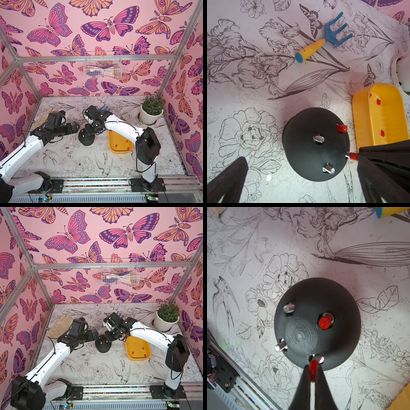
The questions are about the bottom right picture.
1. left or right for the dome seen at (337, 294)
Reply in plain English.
Relative to the end effector, the dome seen at (337, 294) falls on the right.
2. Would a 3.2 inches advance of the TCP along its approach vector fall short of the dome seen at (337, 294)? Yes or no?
No
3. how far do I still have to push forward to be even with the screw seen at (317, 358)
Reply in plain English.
The fingertips would come level with the screw seen at (317, 358) after a forward move of 1.5 centimetres.
